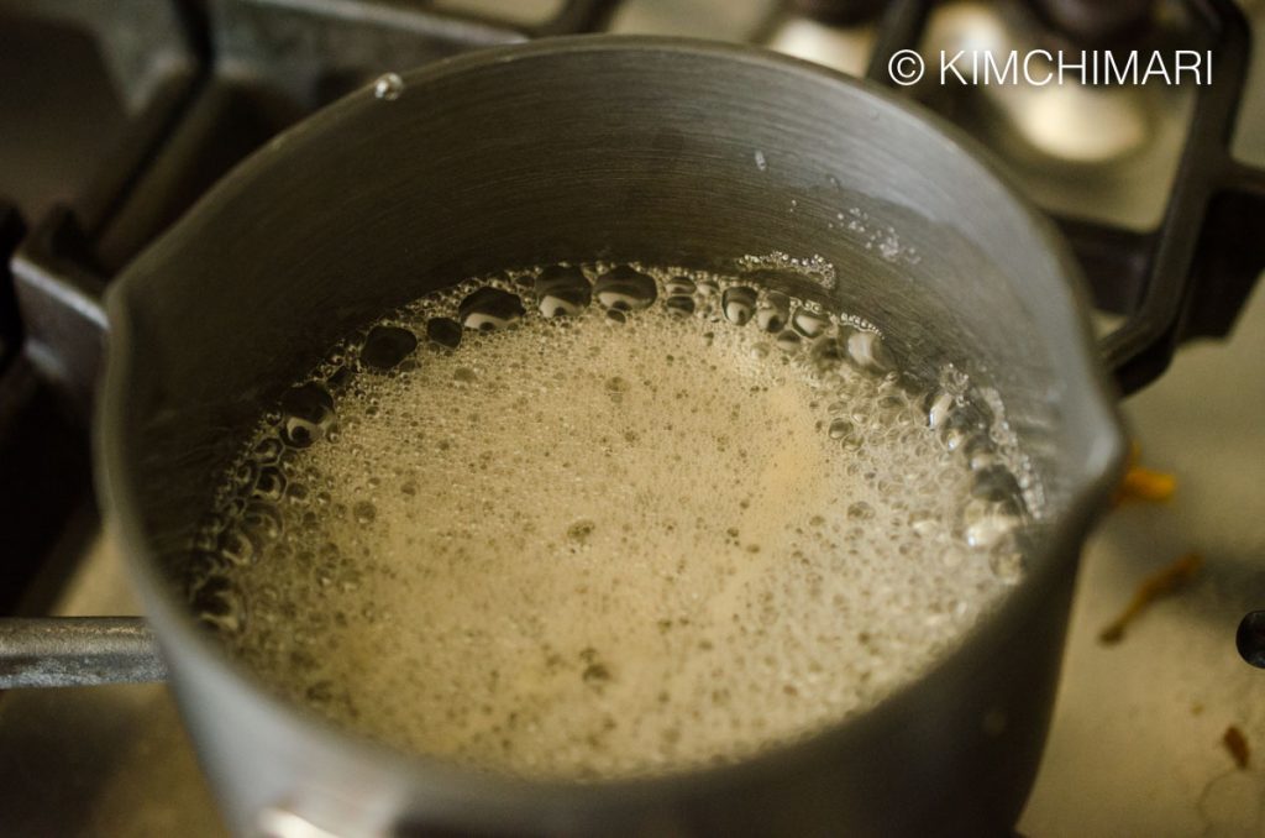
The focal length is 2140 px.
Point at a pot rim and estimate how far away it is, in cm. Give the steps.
Position in the image: (625, 786)
Edges: (109, 513), (1111, 391)
Apparent size = sqrt((1111 - 109)^2 + (513 - 391)^2) = 1009 px
True size ≈ 14.2 cm
Depth = focal length * true size / apparent size = 2140 * 14.2 / 1009 = 30.1 cm
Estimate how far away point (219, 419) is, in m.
0.372
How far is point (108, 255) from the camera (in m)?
0.454
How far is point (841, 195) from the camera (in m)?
0.379
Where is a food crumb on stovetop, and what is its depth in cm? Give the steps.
Position in the image: (1153, 593)
Edges: (1098, 640), (1198, 555)
Apparent size = sqrt((1198 - 1098)^2 + (640 - 555)^2) = 131 px
True size ≈ 2.6 cm
Depth = focal length * true size / apparent size = 2140 * 2.6 / 131 = 42.5 cm
